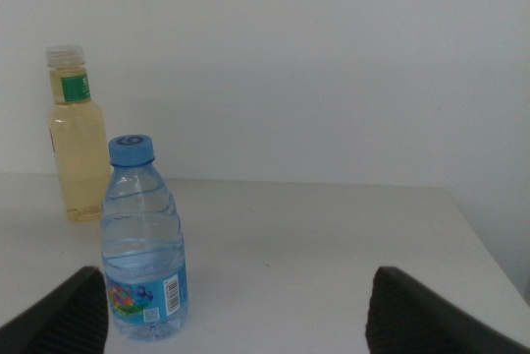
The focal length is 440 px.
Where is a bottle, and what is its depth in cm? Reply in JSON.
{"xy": [140, 224], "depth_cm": 32.0}
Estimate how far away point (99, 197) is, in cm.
55.4
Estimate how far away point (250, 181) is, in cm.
65.5
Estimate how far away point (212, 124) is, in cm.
63.4
